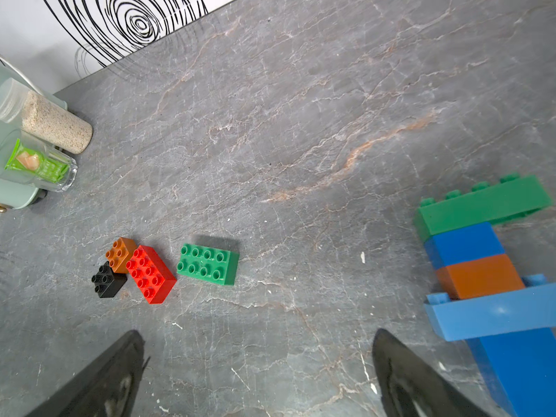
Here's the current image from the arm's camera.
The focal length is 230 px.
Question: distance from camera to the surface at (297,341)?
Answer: 208 mm.

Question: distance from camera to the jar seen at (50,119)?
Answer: 367 mm.

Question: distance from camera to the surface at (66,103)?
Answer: 467 mm.

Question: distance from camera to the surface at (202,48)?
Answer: 372 mm.

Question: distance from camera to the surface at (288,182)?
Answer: 252 mm.

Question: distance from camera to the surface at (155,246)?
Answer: 295 mm.

